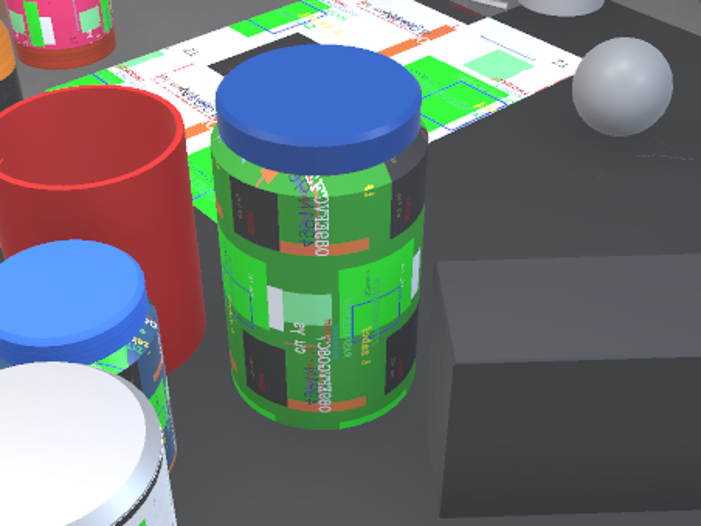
camera-to-surface at column 515, row 58 distance	28.0 inches
d(the box seen at column 611, row 384, the surface at column 148, row 96)	9.0 inches
the jar seen at column 320, row 231 distance from the surface at column 459, row 500	4.6 inches
